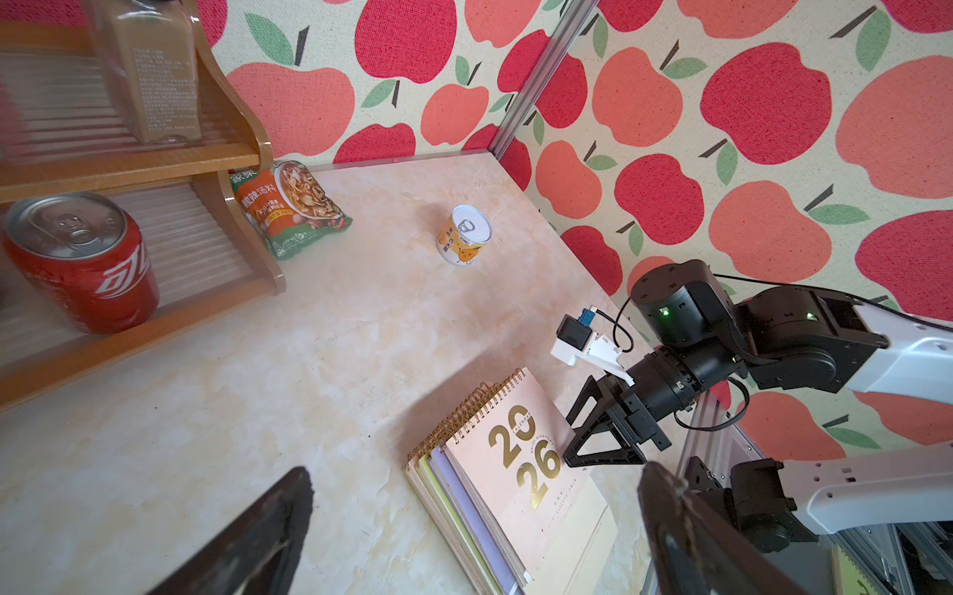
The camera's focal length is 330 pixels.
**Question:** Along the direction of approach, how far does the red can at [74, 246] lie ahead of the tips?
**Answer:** Looks like 14.6 cm.

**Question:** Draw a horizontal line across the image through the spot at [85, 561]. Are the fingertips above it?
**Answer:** Yes.

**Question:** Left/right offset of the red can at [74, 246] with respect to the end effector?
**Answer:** Just about 26.1 cm to the left.

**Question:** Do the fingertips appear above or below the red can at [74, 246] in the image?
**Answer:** The fingertips appear below the red can at [74, 246] in the image.

